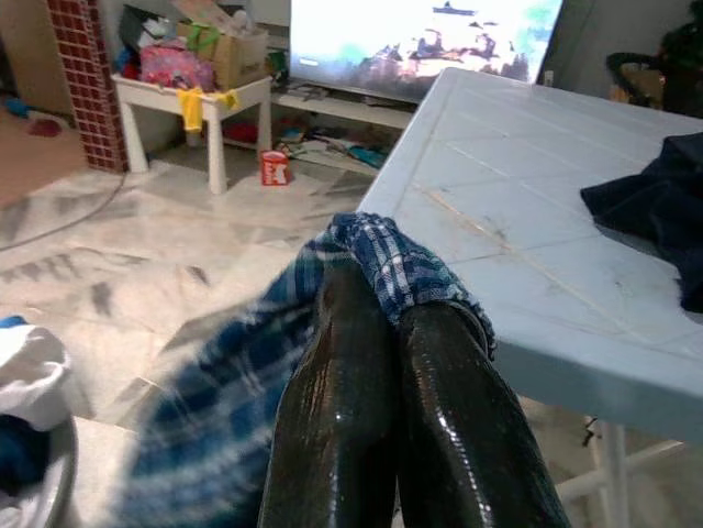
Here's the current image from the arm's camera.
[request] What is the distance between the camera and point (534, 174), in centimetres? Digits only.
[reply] 48.4
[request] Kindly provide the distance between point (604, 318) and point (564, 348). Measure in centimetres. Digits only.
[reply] 5.0
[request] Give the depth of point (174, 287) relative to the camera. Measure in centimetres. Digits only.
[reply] 140.3
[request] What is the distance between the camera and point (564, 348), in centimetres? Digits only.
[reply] 26.4
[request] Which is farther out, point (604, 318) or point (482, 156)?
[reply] point (482, 156)
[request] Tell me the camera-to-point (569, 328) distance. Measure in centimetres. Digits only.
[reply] 27.9
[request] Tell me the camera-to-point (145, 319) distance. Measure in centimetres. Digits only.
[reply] 128.1
